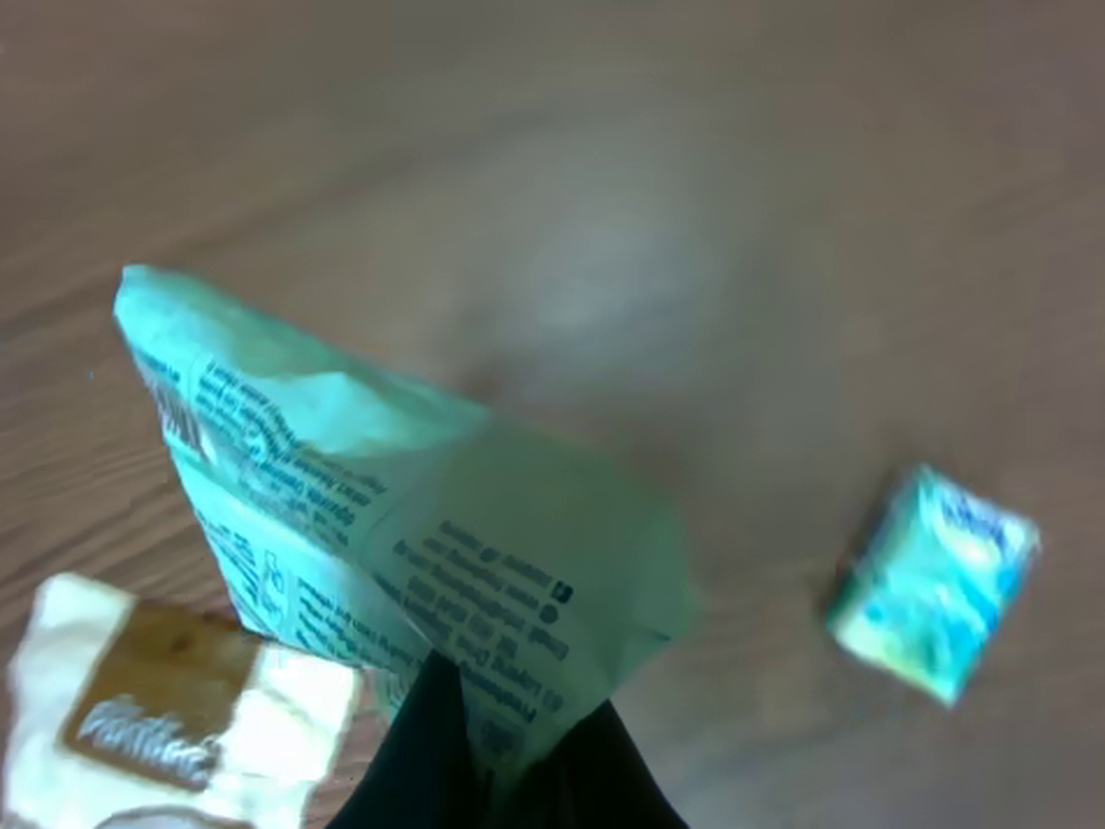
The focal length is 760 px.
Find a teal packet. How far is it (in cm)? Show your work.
Pixel: (939, 572)
Opposite edges: (887, 667), (979, 498)
Apparent span = √((979 - 887)² + (667 - 498)²) = 192 px
Actual span ≈ 7.4 cm
Depth = focal length × actual span / apparent span = 760 × 7.4 / 192 = 29.3 cm
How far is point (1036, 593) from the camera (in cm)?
30.2
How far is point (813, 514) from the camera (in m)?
0.31
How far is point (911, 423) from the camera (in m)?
0.30
